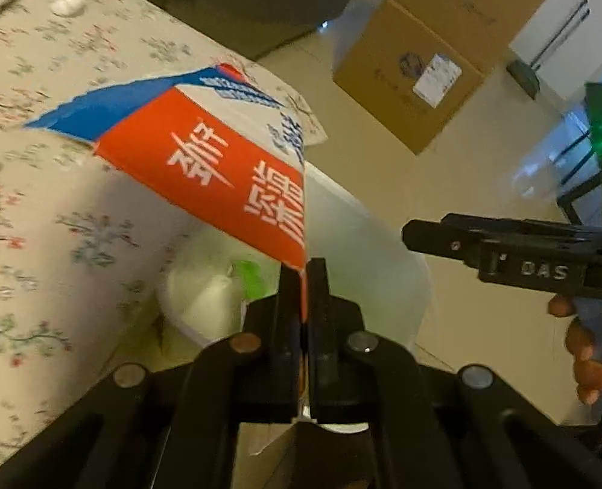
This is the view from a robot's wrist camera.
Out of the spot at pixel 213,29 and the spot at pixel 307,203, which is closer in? spot at pixel 307,203
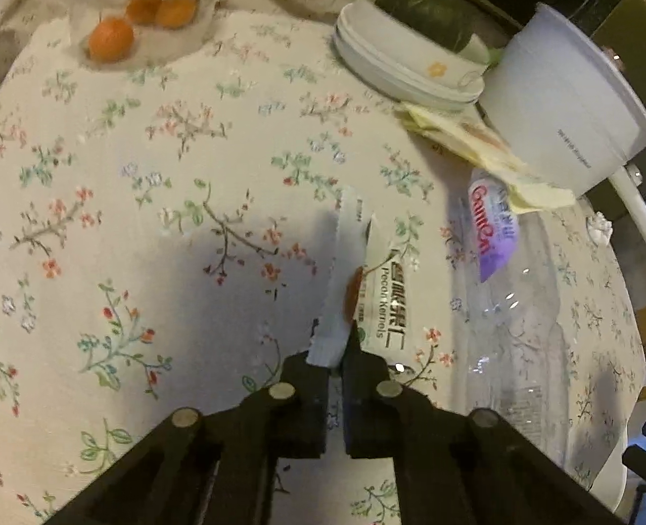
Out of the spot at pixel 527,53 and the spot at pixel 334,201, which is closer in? spot at pixel 334,201
